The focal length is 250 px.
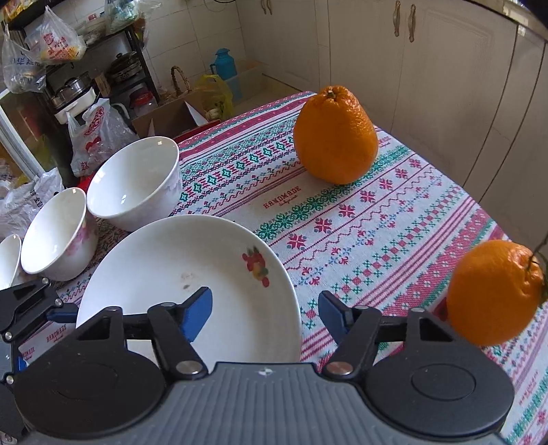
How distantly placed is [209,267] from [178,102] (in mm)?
920

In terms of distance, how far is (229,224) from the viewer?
7.44 inches

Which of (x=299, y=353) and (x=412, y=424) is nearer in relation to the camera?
(x=412, y=424)

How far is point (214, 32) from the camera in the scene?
1238 millimetres

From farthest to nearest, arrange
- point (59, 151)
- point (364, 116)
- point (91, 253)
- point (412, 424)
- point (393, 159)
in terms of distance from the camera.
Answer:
point (59, 151), point (393, 159), point (91, 253), point (364, 116), point (412, 424)

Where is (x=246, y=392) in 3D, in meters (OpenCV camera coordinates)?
(-0.004, 0.033, 0.046)

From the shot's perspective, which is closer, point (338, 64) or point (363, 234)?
point (363, 234)

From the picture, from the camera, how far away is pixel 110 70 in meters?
0.98

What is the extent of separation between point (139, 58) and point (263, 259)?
1.33 metres

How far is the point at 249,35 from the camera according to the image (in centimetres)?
128.1

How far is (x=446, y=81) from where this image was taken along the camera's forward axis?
1.737ft

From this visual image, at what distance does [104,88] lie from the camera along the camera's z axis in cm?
98.3

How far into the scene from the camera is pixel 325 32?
81.7 centimetres

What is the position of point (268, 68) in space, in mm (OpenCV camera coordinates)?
(20, -1054, 1365)

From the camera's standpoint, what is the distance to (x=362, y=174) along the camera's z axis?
0.22 metres

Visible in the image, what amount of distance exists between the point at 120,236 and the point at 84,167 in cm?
110.5

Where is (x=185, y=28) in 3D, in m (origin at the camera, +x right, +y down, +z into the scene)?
(-0.493, -1.278, 1.133)

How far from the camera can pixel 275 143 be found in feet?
0.94

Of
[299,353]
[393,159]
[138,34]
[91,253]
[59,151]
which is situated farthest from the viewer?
[59,151]

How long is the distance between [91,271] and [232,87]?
1.46 m

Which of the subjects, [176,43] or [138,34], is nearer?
[138,34]

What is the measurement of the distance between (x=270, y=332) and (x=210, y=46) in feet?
5.78

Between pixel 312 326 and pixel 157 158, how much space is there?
0.22 meters
